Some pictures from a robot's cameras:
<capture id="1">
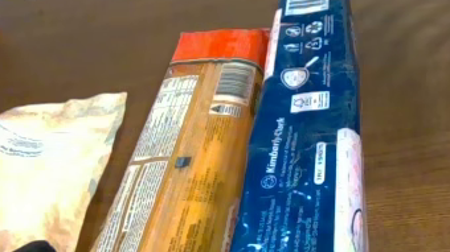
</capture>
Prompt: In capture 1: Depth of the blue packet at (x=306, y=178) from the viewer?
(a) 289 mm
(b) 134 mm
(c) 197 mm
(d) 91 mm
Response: c

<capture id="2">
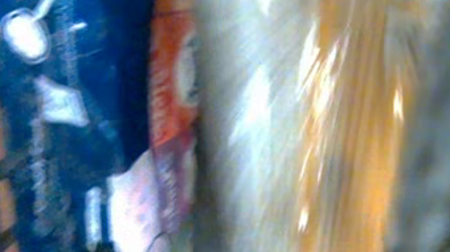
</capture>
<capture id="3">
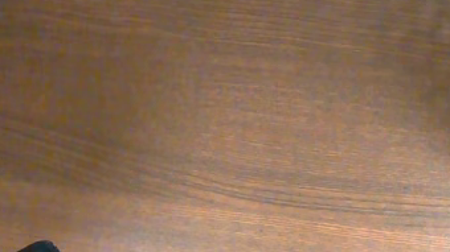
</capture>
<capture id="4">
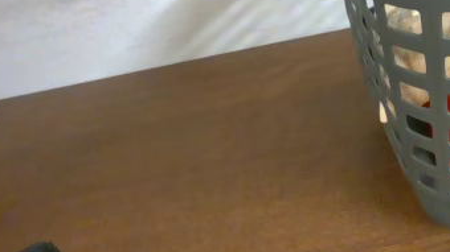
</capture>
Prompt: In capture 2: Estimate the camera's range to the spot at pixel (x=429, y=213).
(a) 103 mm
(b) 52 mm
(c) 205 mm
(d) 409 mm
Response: c

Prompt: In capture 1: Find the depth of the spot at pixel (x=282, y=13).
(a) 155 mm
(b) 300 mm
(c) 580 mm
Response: b

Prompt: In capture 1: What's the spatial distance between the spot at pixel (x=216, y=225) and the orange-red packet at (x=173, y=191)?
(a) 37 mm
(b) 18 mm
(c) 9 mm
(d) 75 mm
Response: a

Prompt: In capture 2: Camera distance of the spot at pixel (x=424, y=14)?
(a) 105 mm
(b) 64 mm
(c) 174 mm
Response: c

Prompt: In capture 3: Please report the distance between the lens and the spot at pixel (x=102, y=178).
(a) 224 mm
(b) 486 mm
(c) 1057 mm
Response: b

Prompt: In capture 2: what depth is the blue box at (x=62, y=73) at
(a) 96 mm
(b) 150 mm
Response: b

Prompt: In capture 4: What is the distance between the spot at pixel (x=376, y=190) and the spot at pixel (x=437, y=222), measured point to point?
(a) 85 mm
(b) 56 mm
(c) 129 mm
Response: b

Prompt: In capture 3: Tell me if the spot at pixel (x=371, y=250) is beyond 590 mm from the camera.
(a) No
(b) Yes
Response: a

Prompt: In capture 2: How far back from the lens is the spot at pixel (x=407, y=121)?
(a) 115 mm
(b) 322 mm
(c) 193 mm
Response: c

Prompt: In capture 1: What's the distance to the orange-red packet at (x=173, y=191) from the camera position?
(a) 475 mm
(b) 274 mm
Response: b

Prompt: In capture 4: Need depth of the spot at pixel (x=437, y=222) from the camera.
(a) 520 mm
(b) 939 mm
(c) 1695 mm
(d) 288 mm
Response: d

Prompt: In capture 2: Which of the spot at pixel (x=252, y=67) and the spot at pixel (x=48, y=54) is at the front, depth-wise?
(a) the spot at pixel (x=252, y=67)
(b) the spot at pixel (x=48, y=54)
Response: b

